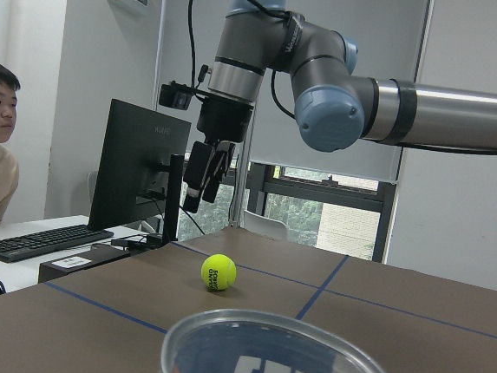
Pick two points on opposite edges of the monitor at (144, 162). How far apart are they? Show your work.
Real size: about 31.2 cm
Edges: (133, 221), (154, 111)
Size in the image = sqrt((154 - 133)^2 + (221 - 111)^2) = 112 px
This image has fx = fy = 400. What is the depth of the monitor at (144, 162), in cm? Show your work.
Distance = focal length * real size / size in the image = 400 * 31.2 / 112 = 111.4 cm
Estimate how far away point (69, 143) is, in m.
2.267
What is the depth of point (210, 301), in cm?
71.3
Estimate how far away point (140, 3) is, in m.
2.541
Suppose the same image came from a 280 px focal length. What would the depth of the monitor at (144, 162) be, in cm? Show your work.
Distance = focal length * real size / size in the image = 280 * 31.2 / 112 = 78.0 cm
